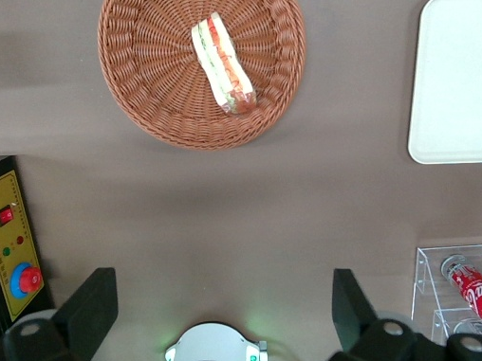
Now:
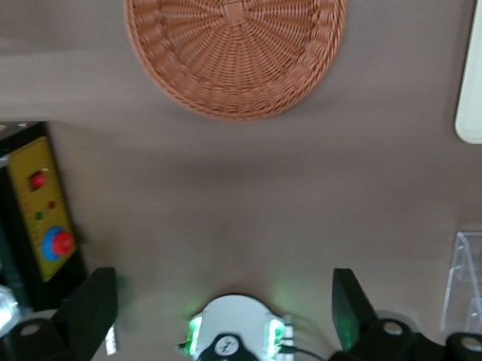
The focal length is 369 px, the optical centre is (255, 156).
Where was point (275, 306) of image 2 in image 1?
[250, 332]
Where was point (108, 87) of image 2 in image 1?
[80, 120]
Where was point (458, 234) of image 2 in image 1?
[418, 250]
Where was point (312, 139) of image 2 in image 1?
[279, 165]
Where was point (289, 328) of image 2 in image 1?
[264, 354]
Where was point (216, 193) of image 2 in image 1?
[189, 221]
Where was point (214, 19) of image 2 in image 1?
[184, 55]
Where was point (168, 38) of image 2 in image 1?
[140, 73]
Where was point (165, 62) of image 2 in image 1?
[137, 95]
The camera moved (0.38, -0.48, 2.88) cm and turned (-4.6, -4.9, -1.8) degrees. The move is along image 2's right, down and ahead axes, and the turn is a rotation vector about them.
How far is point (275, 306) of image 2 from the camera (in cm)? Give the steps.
Match in image 1: (250, 332)
Lens distortion: small
Corrected for the turn = (250, 332) rotated by (4.6, 4.9, 1.8) degrees = (276, 297)
Disparity in y = 297 − 306 = -9 px, too small to triangulate
Estimated depth ≈ 72.9 cm
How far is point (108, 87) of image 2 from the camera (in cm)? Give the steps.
Match in image 1: (80, 120)
Lens distortion: small
Corrected for the turn = (80, 120) rotated by (4.6, 4.9, 1.8) degrees = (117, 87)
Disparity in x = 117 − 108 = 9 px, too small to triangulate
Estimated depth ≈ 59.0 cm
